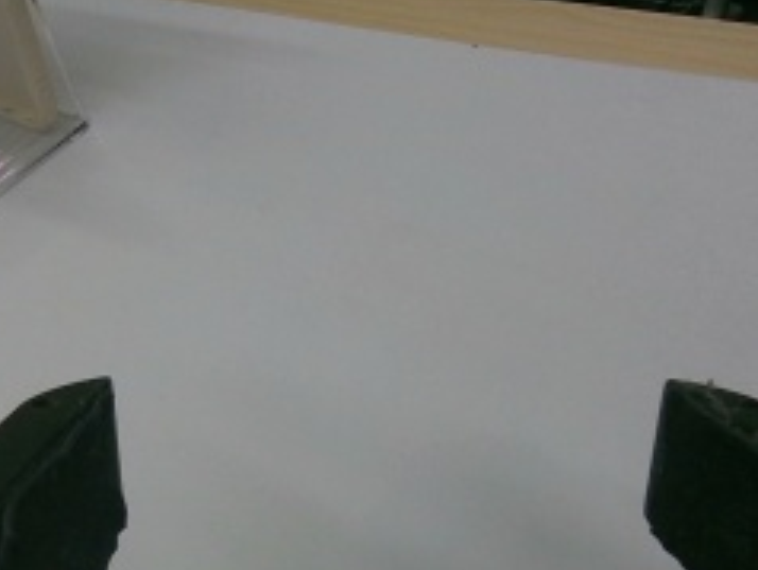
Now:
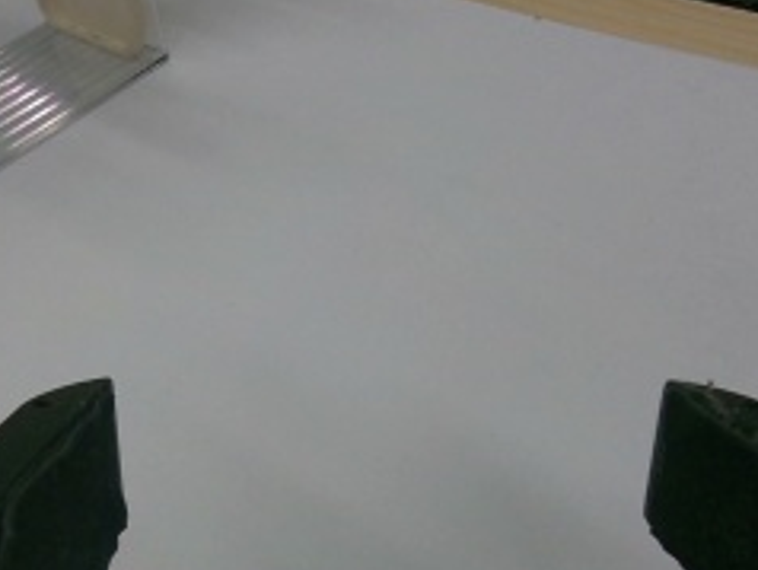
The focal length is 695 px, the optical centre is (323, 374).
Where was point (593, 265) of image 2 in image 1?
[562, 310]
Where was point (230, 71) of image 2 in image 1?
[154, 132]
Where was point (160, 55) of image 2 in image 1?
[79, 123]
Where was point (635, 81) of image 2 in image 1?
[584, 101]
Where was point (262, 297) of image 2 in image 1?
[196, 384]
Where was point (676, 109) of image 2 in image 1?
[632, 127]
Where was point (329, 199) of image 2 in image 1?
[265, 262]
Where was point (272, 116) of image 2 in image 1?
[200, 176]
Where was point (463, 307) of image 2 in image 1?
[421, 373]
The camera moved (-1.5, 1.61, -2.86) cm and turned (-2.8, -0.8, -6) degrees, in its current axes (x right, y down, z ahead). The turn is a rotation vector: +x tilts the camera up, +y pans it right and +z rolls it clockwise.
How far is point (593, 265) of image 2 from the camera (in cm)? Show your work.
Same point in image 1: (562, 310)
Lens distortion: small
Corrected for the turn = (562, 310) rotated by (2.8, 0.8, 6) degrees = (581, 301)
Shift in y = 301 − 265 = 36 px
Pixels from centre = 301 − 374 = -73 px
Depth = (focal length × move down − pixels from centre × move ahead) / shift = (695 × 1.61 − (-73) × (-2.86)) / 36 = (1118.95 − 208.78) / 36 = 910.17 / 36 = 25.3 cm
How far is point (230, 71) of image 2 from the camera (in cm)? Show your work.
Same point in image 1: (154, 132)
Lens distortion: small
Corrected for the turn = (154, 132) rotated by (2.8, 0.8, 6) degrees = (189, 78)
Shift in x = 189 − 230 = -41 px
Pixels from centre = 189 − 323 = -134 px
Depth = (focal length × move right − pixels from centre × move ahead) / shift = (695 × (-1.5) − (-134) × (-2.86)) / (-41) = (-1042.5 − 383.24) / (-41) = -1425.74 / (-41) = 34.8 cm
